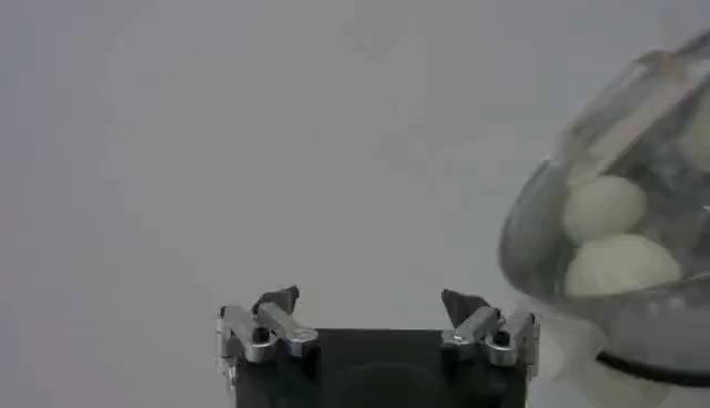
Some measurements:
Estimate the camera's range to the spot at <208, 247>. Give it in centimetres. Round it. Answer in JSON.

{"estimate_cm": 61}

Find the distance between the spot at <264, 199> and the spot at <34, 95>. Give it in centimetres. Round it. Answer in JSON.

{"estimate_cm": 41}

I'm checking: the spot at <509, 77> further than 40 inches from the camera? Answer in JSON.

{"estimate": false}

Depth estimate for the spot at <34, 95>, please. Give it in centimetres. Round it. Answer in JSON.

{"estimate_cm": 59}

